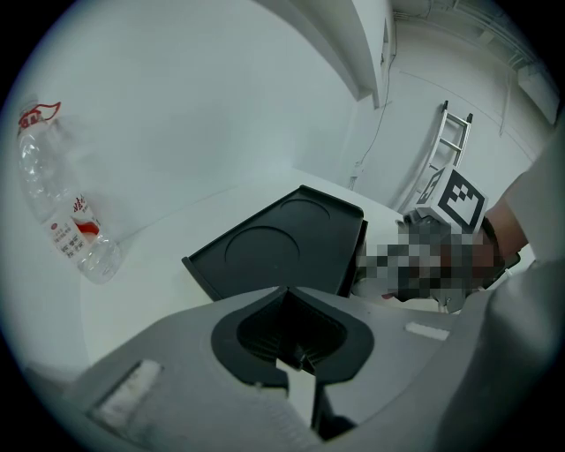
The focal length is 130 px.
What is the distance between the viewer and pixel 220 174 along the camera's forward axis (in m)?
0.34

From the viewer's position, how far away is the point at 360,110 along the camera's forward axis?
91.5 centimetres

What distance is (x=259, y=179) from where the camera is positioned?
46.5 centimetres

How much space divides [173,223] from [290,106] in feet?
1.73

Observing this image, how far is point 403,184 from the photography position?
1.50 metres

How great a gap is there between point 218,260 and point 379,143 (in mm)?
2066

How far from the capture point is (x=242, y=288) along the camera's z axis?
0.12 meters

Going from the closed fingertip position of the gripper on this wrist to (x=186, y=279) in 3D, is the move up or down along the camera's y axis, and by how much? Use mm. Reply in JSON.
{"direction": "down", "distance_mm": 30}

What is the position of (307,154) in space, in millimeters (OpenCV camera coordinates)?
(128, -384, 664)

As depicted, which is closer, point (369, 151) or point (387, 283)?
point (387, 283)

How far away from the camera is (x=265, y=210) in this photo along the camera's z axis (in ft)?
0.63

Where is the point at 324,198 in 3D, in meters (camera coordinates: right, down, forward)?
(0.077, -0.051, 0.246)

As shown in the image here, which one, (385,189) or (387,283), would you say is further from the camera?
(385,189)

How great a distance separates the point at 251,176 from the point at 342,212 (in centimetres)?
34.0

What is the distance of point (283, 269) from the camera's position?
0.428ft

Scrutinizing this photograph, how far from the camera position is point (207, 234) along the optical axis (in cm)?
24.4

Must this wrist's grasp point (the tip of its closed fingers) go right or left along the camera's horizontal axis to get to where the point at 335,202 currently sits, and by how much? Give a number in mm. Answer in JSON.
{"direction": "right", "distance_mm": 87}

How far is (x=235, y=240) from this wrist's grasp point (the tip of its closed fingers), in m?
0.08

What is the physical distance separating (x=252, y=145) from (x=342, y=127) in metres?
0.88

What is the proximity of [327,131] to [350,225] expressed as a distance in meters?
0.78

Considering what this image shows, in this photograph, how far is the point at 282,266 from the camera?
0.13 metres

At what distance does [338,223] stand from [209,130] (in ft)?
1.13

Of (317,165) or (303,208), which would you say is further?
(317,165)

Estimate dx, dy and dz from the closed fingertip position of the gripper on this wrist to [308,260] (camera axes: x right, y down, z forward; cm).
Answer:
(1.9, -1.4, 3.2)

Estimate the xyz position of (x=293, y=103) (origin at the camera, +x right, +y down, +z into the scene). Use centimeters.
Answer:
(3.6, -45.1, 39.3)

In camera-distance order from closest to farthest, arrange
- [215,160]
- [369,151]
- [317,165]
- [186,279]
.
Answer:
[186,279] → [215,160] → [317,165] → [369,151]

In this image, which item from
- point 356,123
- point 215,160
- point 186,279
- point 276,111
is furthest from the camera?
point 356,123
